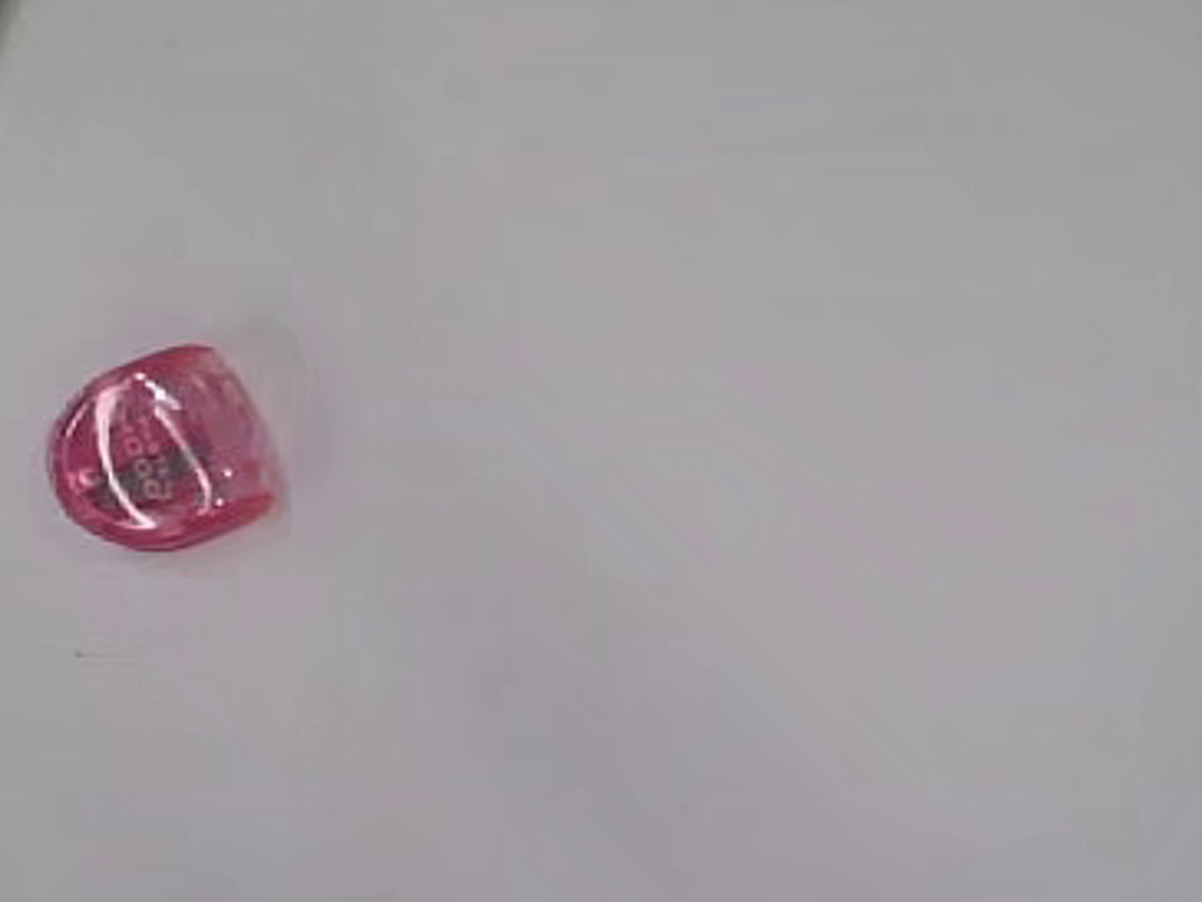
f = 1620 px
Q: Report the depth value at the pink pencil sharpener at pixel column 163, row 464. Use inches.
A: 12.5 in
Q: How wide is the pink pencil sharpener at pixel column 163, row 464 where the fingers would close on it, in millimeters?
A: 43 mm
